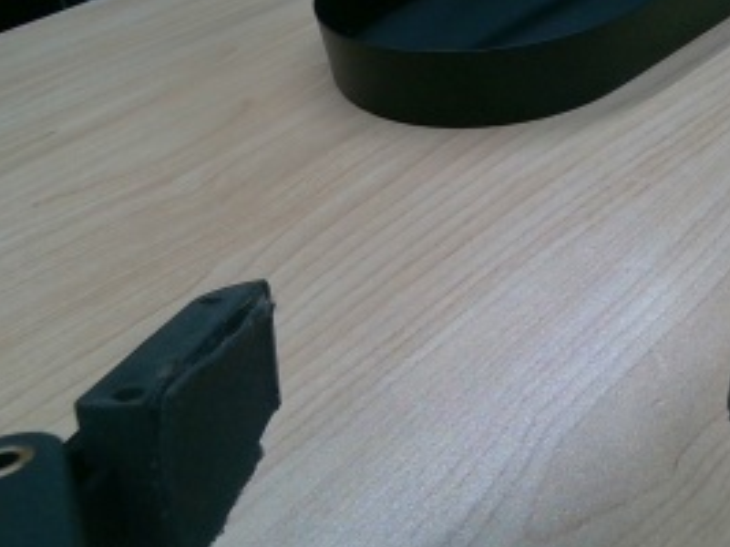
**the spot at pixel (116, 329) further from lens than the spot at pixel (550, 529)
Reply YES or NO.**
YES

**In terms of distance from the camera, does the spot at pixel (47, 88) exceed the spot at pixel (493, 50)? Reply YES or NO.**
YES

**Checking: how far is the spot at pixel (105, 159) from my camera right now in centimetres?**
From where the picture was taken, the spot at pixel (105, 159) is about 26.6 cm away.

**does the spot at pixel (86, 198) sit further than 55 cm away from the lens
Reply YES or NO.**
NO

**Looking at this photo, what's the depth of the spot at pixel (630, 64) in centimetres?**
The spot at pixel (630, 64) sits 22.2 cm from the camera.

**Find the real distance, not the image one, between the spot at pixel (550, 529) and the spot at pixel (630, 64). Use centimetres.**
The spot at pixel (630, 64) lies at a distance from the spot at pixel (550, 529) of about 18.4 cm.

